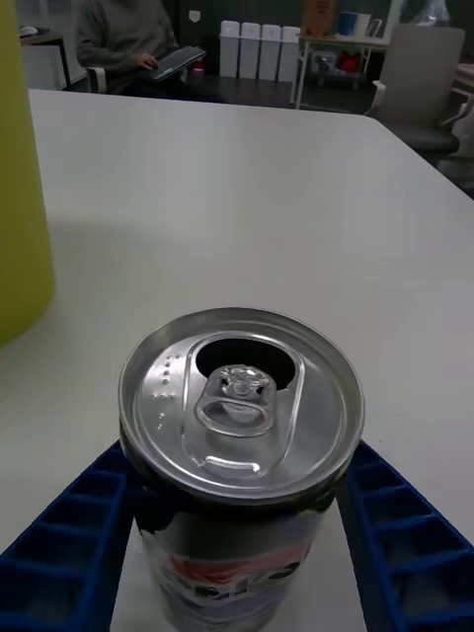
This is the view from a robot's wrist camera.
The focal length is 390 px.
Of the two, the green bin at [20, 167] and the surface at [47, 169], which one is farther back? My answer is the surface at [47, 169].
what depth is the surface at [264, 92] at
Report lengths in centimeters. 437.6 cm.
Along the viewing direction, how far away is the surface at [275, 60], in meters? It's roughly 4.450 m from the lens.
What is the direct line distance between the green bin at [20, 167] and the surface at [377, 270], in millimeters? About 262 mm apart.
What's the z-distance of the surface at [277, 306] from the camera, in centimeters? Roughly 27.4 cm.
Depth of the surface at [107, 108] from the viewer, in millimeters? About 674 mm.
